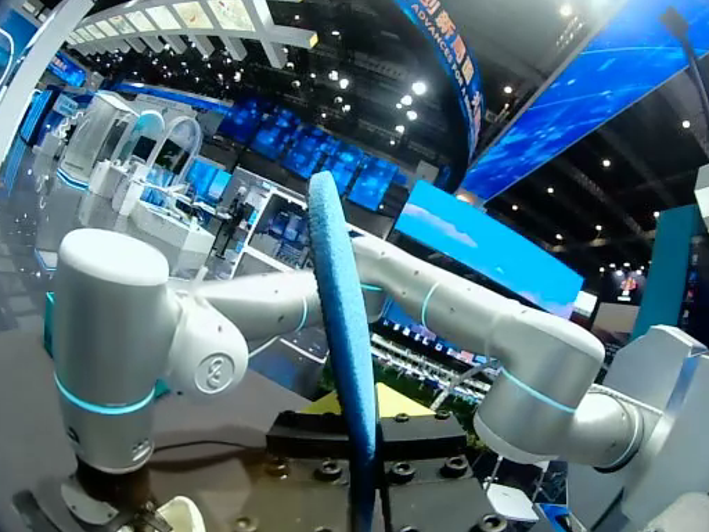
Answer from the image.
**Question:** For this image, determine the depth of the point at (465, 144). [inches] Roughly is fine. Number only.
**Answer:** 205

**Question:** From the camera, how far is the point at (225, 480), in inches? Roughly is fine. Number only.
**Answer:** 17

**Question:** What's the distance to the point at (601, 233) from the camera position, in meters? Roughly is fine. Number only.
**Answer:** 5.10

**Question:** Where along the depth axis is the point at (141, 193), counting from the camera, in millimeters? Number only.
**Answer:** 4231

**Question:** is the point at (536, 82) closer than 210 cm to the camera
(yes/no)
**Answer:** No

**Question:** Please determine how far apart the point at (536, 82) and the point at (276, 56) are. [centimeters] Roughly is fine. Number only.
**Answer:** 464

